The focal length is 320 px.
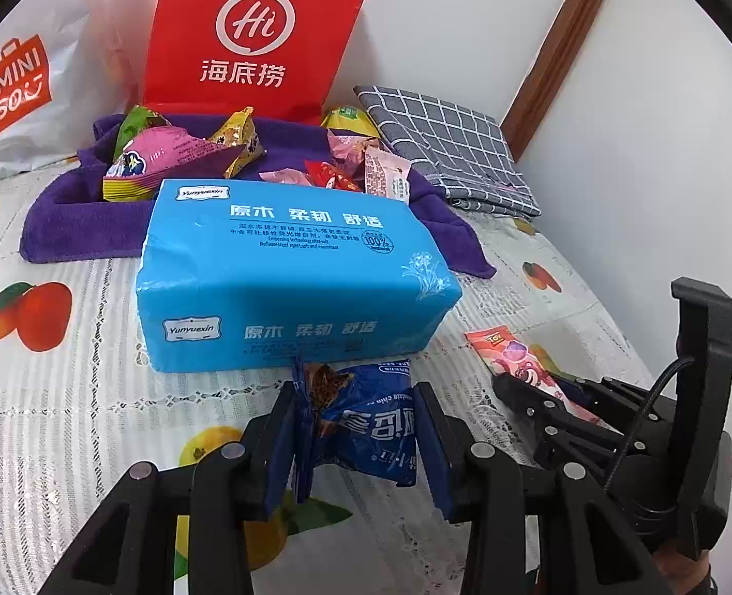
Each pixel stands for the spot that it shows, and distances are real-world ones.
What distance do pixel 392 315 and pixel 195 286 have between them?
3.60 inches

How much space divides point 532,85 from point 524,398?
68.5 centimetres

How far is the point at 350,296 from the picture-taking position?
0.443 ft

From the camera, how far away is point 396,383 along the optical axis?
112 millimetres

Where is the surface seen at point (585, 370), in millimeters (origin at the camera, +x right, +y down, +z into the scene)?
(217, 69, 252)

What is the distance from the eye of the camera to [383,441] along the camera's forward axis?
0.325 ft

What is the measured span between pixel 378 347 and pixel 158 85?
0.35m

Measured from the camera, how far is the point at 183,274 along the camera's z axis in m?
0.10

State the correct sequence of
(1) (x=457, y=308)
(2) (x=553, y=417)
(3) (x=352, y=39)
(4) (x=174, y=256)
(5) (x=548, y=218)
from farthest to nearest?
(5) (x=548, y=218) → (3) (x=352, y=39) → (1) (x=457, y=308) → (2) (x=553, y=417) → (4) (x=174, y=256)

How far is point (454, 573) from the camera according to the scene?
0.329 feet

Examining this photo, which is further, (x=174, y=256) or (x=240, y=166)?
(x=240, y=166)

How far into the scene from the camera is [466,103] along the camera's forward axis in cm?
53.1

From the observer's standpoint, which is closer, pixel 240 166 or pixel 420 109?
pixel 240 166

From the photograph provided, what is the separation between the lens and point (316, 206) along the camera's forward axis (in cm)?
15.7

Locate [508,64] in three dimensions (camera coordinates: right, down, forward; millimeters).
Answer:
(300, -486, 481)

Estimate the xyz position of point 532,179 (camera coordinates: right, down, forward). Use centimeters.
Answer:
(37.5, -26.8, 61.4)

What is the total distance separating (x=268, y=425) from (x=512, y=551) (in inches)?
2.78

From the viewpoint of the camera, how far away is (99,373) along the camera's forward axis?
0.11m

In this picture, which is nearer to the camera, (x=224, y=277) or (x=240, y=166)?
(x=224, y=277)

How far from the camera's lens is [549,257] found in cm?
41.9

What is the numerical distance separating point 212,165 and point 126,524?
0.20 m

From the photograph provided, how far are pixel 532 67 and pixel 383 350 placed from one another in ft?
2.38

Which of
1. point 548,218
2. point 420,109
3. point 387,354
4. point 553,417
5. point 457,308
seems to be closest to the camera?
point 553,417
